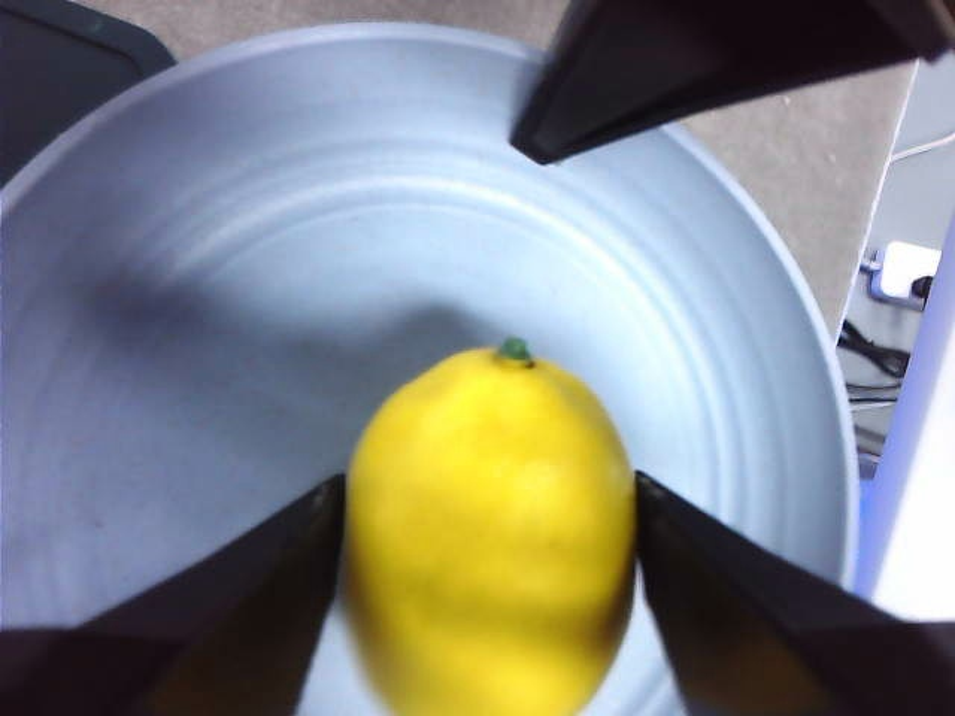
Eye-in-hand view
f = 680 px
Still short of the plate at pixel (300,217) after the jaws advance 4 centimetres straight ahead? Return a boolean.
true

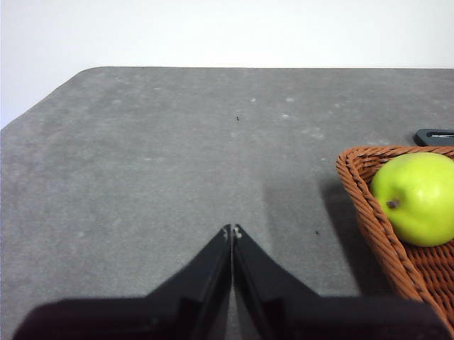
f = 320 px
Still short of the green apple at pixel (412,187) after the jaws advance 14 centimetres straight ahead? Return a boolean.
false

